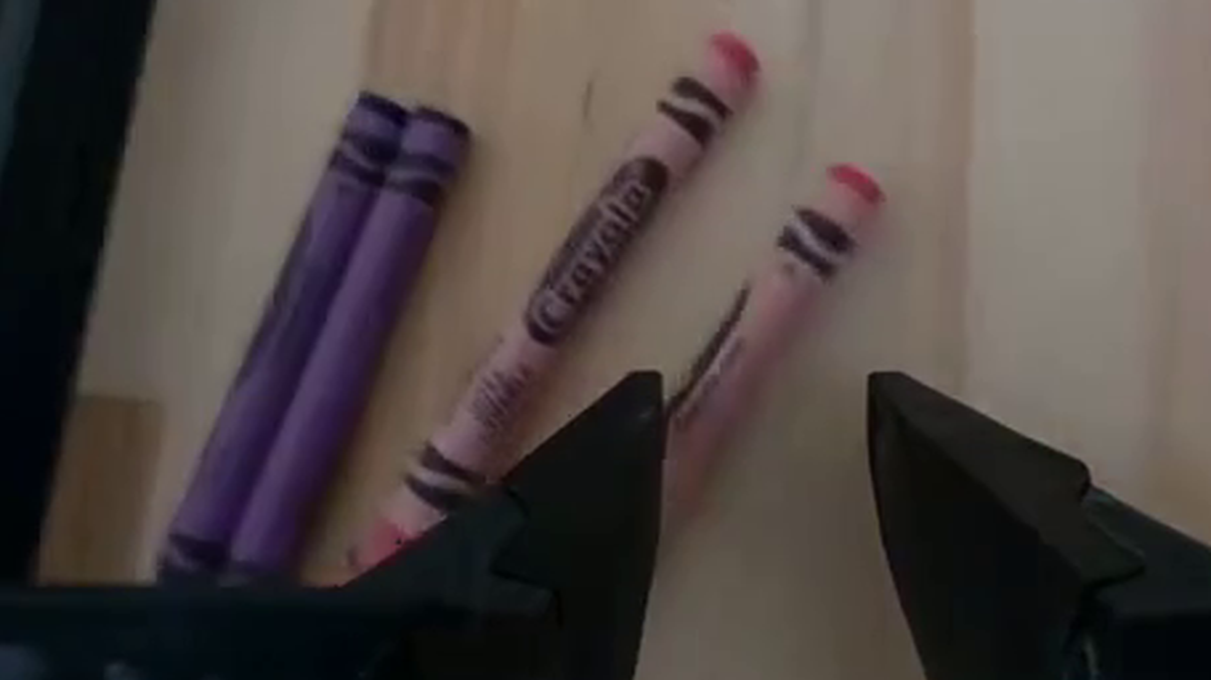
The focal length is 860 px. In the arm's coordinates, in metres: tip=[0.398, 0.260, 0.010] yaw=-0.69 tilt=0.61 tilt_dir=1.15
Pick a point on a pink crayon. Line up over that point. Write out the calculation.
Pink crayon: pixel (819, 235)
Where the gripper would land: (786, 416)
Gap right in the image ≈ 0.004 m
Gap up in the image ≈ 0.023 m
Image right, in the arm's axes = (cos(yaw), sin(yaw)) = (cos(-0.69), sin(-0.69)) = (0.771, -0.637)
Image up, in the arm's axes = (-sin(yaw), cos(yaw)) = (0.637, 0.771)
Move = gap right × image right + gap up × image up = 0.004 × (0.771, -0.637) + 0.023 × (0.637, 0.771) = (0.018, 0.015) m
New position = tip + move = (0.398, 0.260) + (0.018, 0.015) = (0.416, 0.275) m
Distance to move = √(0.018² + 0.015²) = 0.023 m
Lined up before the move (within 0.02 m)? 0.023 ≥ 0.02, so no
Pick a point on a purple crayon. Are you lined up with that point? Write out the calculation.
Purple crayon: pixel (335, 386)
Where the gripper would land: (786, 416)
Gap right in the image ≈ -0.061 m
Gap up in the image ≈ 0.004 m
Image right, in the arm's axes = (cos(yaw), sin(yaw)) = (cos(-0.69), sin(-0.69)) = (0.771, -0.637)
Image up, in the arm's axes = (-sin(yaw), cos(yaw)) = (0.637, 0.771)
Move = gap right × image right + gap up × image up = -0.061 × (0.771, -0.637) + 0.004 × (0.637, 0.771) = (-0.044, 0.042) m
New position = tip + move = (0.398, 0.260) + (-0.044, 0.042) = (0.354, 0.302) m
Distance to move = √((-0.044)² + 0.042²) = 0.061 m
Lined up (within 0.02 m)? 0.061 ≥ 0.02, so no
